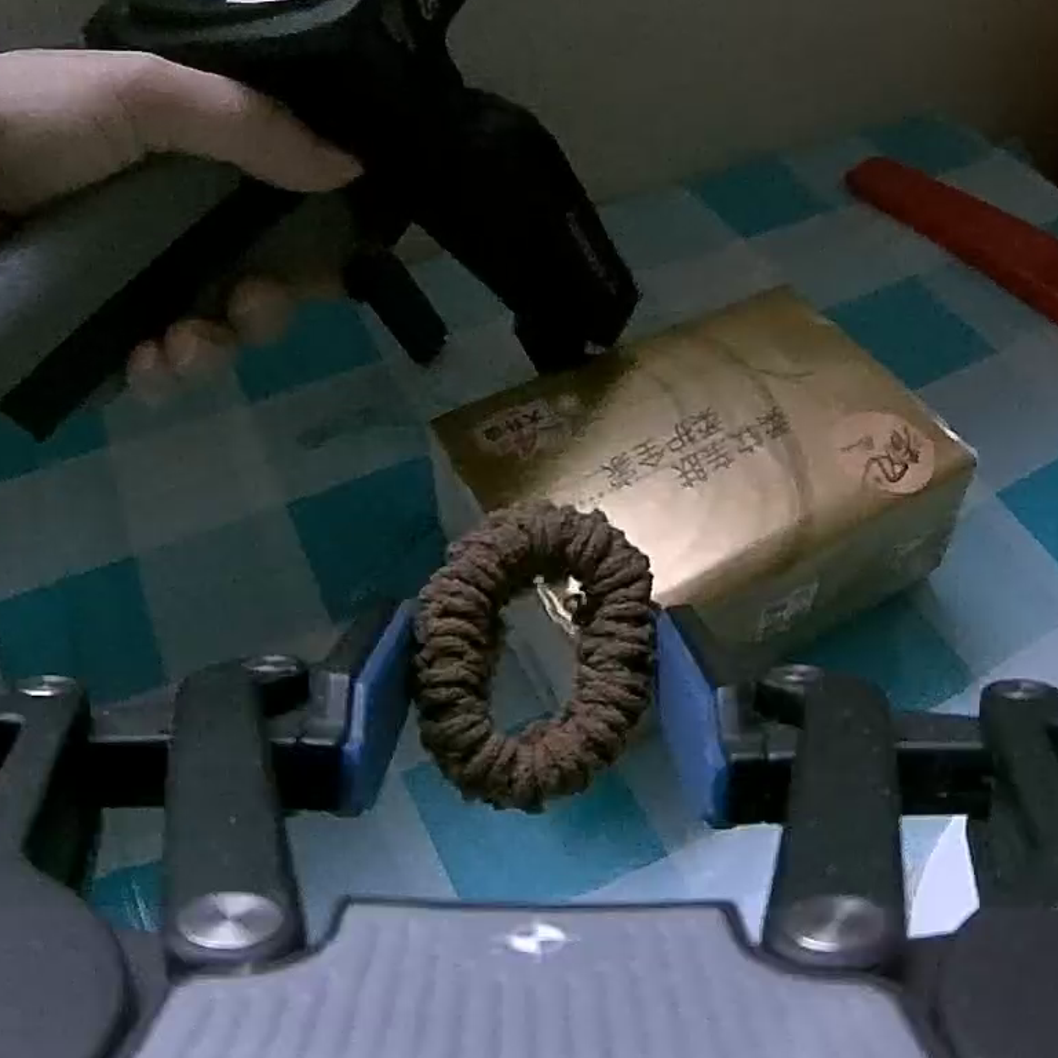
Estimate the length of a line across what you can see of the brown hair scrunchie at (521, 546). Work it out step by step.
Real size ≈ 4.5 cm
Edges: (524, 809), (543, 503)
Size in the image = √((543 − 524)² + (809 − 503)²) = 307 px
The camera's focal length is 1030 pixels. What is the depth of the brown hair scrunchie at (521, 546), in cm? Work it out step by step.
Depth = focal length × real size / size in the image = 1030 × 4.5 / 307 = 15.1 cm
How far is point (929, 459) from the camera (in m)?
0.27
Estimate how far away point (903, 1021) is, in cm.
4.6
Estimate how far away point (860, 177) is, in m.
0.47
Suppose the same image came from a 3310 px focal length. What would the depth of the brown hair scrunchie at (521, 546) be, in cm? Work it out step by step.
Depth = focal length × real size / size in the image = 3310 × 4.5 / 307 = 48.5 cm
